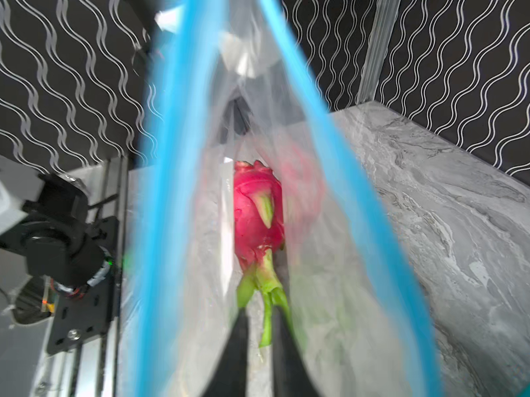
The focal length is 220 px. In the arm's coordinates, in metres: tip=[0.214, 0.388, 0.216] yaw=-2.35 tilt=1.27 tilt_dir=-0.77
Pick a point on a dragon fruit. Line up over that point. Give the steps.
Dragon fruit: pixel (258, 221)
Going straight down, the gripper lands at: (269, 395)
Error right in the picture ≈ -0.009 m
Error up in the picture ≈ 0.133 m
Picture right, in the arm's axes = (cos(yaw), sin(yaw)) = (cos(-2.35), sin(-2.35)) = (-0.703, -0.711)
Picture up, in the arm's axes = (-sin(yaw), cos(yaw)) = (0.711, -0.703)
Move = error right × picture right + error up × picture up = -0.009 × (-0.703, -0.711) + 0.133 × (0.711, -0.703) = (0.101, -0.087) m
Target = tip + move = (0.214, 0.388) + (0.101, -0.087) = (0.315, 0.301) m
Length of the move = √(0.101² + (-0.087)²) = 0.133 m
Lined up to begin with (within 0.02 m)? 0.133 ≥ 0.02, so no
